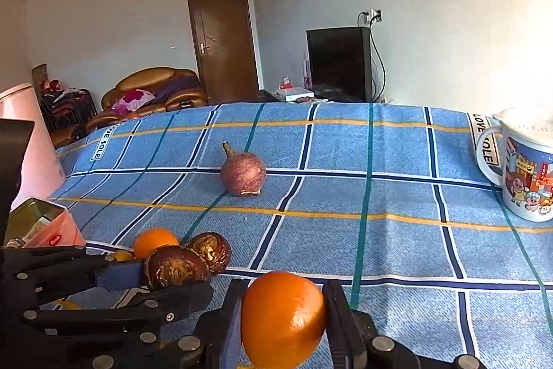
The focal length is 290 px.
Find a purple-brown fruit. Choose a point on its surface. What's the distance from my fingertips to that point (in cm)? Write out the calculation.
Where the fingertips would meet: at (285, 292), depth ~ 12.9 cm
Purple-brown fruit: at (243, 171), depth ~ 29.2 cm
Forward = object depth - fingertip depth = 29.2 - 12.9 = 16.3 cm
Right of the fingertips ~ -4.1 cm
Down from the fingertips ~ -7.8 cm
Straight-line distance = sqrt(forward**2 + right**2 + down**2) = sqrt(16.3**2 + (-4.1)**2 + (-7.8)**2) = 18.5 cm
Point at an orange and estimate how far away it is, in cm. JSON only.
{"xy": [283, 306], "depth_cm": 10.2}
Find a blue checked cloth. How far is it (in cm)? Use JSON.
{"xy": [377, 199], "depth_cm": 27.5}
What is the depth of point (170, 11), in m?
3.220
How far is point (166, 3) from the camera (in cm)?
313.8
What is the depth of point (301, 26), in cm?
231.7
